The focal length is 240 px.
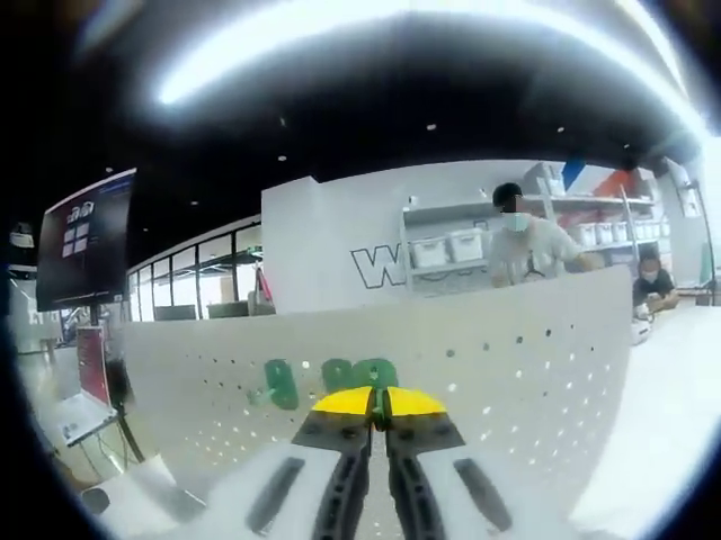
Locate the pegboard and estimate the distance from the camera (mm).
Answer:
[507,361], 140 mm

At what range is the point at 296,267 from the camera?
8.636ft

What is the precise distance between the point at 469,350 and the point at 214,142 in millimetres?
2628

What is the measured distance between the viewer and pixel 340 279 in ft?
8.939

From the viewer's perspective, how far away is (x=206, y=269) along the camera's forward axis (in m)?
3.730

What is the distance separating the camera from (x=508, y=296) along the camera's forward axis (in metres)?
0.143

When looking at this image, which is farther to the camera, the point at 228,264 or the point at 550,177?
the point at 228,264

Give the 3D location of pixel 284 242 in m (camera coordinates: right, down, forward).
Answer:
(-1.071, -0.403, 2.661)

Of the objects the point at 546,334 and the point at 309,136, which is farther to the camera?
the point at 309,136

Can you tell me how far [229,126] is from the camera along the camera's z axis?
5.087 feet

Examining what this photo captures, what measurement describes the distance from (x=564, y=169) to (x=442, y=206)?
230.7 cm

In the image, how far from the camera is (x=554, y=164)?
2.296 metres

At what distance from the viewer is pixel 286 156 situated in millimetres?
2236

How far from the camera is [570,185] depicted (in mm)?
2294

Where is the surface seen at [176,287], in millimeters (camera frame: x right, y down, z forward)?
(-4370, 243, 3884)

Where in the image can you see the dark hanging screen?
[85, 236]

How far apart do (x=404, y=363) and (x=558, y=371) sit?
12.4 cm

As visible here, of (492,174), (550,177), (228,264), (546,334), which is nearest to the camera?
(546,334)

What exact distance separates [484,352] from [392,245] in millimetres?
2547

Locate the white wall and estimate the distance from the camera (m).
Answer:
(338,242), 2.747 m
